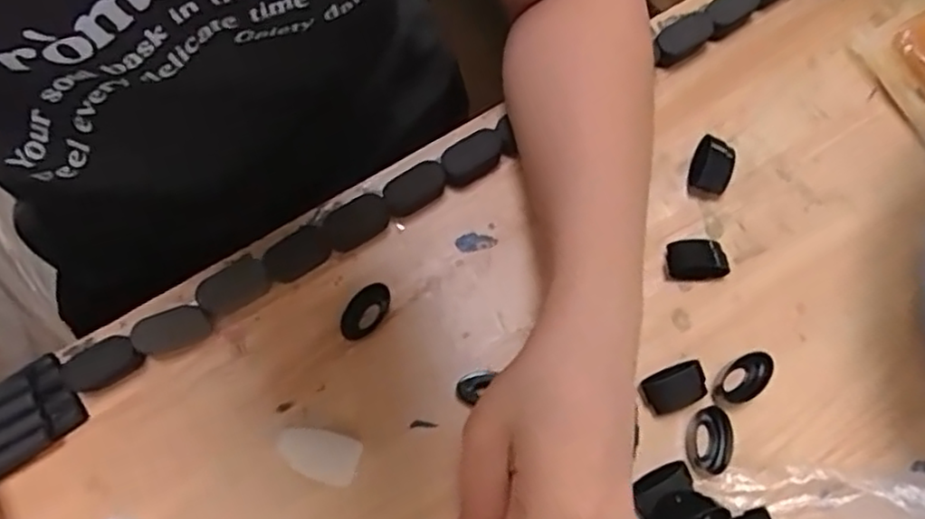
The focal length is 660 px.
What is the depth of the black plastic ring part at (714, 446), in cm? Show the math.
Edge pixels: (709, 406), (709, 475)
Real size ≈ 3.6 cm
Size in the image = 475 - 406 = 69 px
Depth = focal length × real size / size in the image = 660 × 3.6 / 69 = 34.4 cm
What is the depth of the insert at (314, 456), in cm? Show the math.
Edge pixels: (276, 438), (358, 465)
Real size ≈ 4.4 cm
Size in the image = √((358 - 276)² + (465 - 438)²) = 86 px
Depth = focal length × real size / size in the image = 660 × 4.4 / 86 = 33.8 cm
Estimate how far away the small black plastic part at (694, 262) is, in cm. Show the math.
Edge pixels: (665, 260), (727, 260)
Real size ≈ 3.5 cm
Size in the image = 727 - 665 = 62 px
Depth = focal length × real size / size in the image = 660 × 3.5 / 62 = 37.3 cm
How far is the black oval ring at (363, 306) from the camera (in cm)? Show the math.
Edge pixels: (387, 286), (343, 336)
Real size ≈ 3.6 cm
Size in the image = √((387 - 343)² + (336 - 286)²) = 67 px
Depth = focal length × real size / size in the image = 660 × 3.6 / 67 = 35.5 cm
